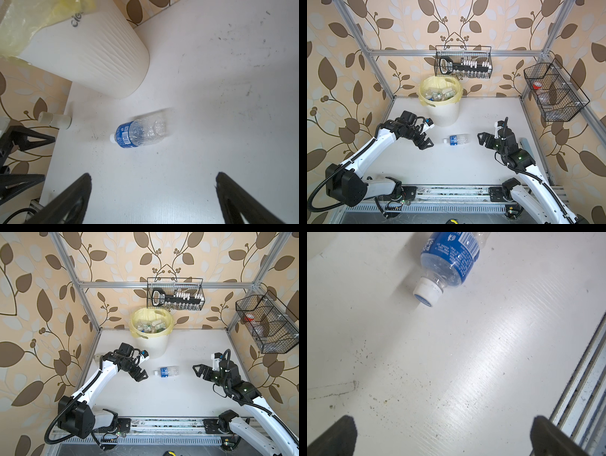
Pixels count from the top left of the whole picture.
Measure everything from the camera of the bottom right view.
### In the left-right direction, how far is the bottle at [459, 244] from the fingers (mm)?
right: 19 mm

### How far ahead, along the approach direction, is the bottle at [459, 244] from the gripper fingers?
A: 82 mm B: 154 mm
B: 154 mm

